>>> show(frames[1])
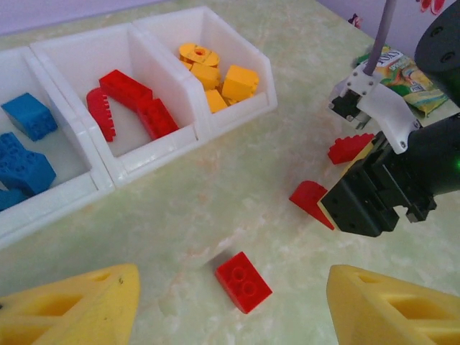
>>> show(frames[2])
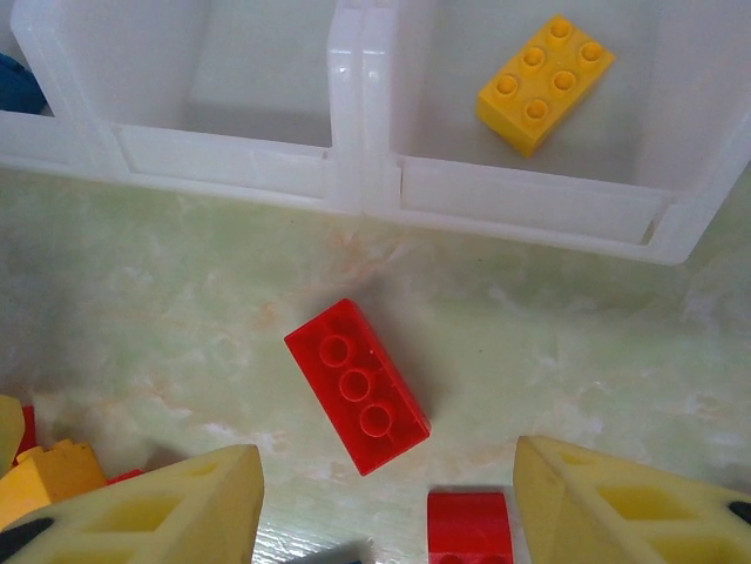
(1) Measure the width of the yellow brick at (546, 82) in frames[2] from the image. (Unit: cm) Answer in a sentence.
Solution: A gripper closing on the yellow brick at (546, 82) in frames[2] needs an opening of about 3.2 cm.
